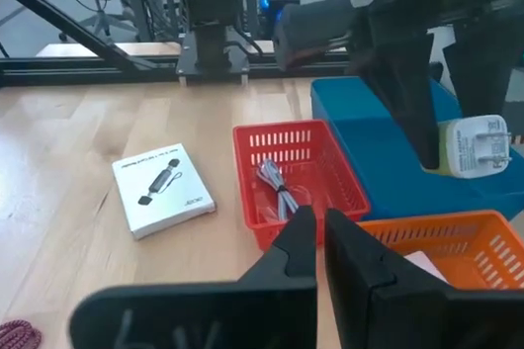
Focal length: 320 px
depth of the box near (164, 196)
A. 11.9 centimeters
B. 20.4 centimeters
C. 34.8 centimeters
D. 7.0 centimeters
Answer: C
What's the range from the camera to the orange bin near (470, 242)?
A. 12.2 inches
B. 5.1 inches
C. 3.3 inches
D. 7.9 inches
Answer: A
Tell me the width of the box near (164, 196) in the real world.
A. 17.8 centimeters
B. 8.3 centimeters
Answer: B
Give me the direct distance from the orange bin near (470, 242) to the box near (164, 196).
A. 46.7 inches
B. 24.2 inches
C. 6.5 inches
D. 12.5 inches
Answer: D
